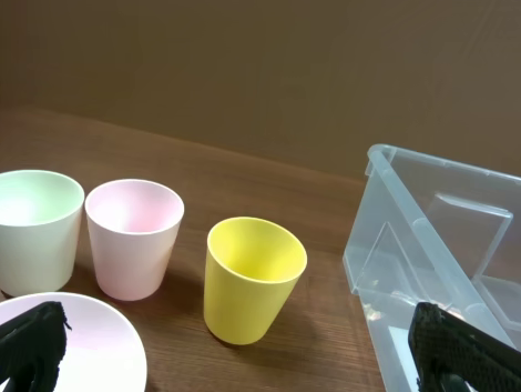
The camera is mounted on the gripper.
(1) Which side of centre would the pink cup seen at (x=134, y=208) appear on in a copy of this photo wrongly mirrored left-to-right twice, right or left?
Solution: left
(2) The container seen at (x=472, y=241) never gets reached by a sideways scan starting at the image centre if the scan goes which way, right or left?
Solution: left
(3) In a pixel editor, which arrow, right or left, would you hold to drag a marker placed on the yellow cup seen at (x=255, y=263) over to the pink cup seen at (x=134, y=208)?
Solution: left
